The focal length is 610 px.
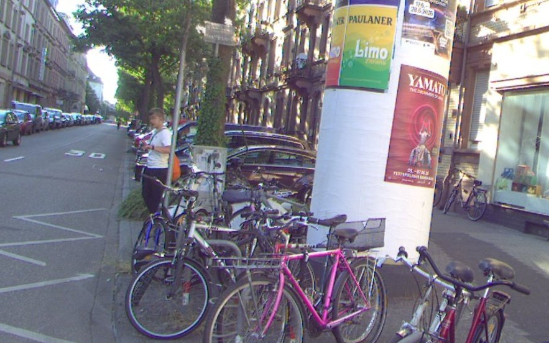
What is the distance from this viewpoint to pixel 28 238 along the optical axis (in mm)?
8652

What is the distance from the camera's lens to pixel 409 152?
6369 mm

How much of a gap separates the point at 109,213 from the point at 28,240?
10.7 ft

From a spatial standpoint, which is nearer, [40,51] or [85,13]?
[85,13]

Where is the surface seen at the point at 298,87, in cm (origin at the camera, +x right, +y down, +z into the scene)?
(135, -416, 3191)

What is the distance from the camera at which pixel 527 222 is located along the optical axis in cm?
1283

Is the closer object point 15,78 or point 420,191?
point 420,191

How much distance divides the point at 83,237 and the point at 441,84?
17.9 ft

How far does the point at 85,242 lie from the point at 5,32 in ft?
200

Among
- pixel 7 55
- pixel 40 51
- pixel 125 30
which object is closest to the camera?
pixel 125 30

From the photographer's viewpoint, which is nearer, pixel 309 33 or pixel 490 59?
pixel 490 59

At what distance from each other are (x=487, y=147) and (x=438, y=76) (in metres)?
8.95

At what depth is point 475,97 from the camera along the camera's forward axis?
642 inches

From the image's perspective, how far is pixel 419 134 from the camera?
642cm

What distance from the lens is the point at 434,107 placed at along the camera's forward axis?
256 inches

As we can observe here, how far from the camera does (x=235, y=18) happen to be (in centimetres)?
1205

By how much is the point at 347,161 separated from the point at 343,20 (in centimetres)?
149

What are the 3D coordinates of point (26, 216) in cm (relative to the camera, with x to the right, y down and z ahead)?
(-374, 67, 1046)

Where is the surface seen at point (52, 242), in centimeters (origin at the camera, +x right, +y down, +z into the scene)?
(-276, 87, 857)

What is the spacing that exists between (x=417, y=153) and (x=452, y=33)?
4.64ft

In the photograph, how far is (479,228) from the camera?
514 inches

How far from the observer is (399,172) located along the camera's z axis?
637cm

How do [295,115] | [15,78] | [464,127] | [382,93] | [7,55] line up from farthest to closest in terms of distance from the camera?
[15,78] → [7,55] → [295,115] → [464,127] → [382,93]
